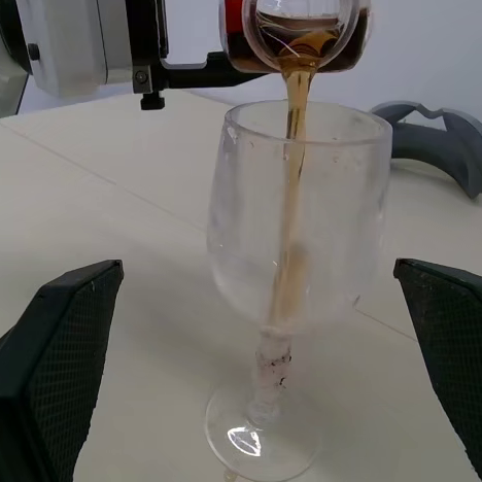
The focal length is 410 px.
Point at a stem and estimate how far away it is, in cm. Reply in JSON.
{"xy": [272, 355], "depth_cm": 19.1}
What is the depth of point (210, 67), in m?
0.17
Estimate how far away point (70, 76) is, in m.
0.15
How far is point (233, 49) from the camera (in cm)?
14.8
